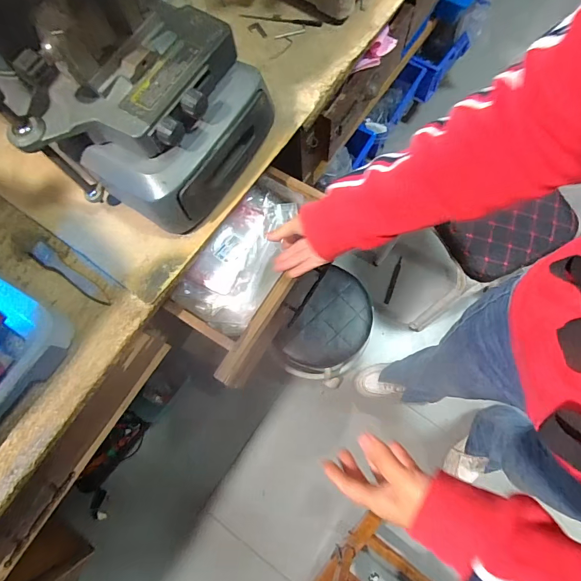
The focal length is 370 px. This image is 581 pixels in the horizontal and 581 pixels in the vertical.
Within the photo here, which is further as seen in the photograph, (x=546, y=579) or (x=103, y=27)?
(x=103, y=27)

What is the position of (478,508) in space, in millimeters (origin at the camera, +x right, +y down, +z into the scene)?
(128, 149, 256)

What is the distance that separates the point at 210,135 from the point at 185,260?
15.9 cm

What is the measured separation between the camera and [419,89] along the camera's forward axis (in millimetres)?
1208

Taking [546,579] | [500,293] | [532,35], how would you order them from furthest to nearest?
[532,35] > [500,293] > [546,579]

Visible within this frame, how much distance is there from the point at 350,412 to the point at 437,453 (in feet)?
0.961

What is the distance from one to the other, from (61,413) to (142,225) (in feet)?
0.834

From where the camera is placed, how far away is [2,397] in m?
0.407

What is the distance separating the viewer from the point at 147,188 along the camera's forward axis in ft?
1.426

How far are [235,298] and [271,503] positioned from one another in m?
0.867

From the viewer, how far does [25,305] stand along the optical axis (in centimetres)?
43.8

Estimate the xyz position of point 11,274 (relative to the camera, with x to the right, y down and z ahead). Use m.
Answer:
(-0.370, -0.022, 0.498)

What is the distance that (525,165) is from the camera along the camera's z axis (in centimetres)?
28.9

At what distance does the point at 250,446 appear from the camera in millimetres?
1175

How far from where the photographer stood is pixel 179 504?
112.0cm

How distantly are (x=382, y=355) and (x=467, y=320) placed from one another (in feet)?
2.175

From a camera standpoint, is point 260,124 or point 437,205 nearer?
point 437,205

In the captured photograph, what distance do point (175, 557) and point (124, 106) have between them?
47.39 inches

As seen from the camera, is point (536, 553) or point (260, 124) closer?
point (536, 553)

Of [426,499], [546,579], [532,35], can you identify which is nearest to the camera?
[546,579]

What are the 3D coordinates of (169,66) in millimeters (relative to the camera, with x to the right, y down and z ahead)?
(-134, -248, 416)

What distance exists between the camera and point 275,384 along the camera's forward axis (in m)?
1.175

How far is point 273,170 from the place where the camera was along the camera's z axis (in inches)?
23.39
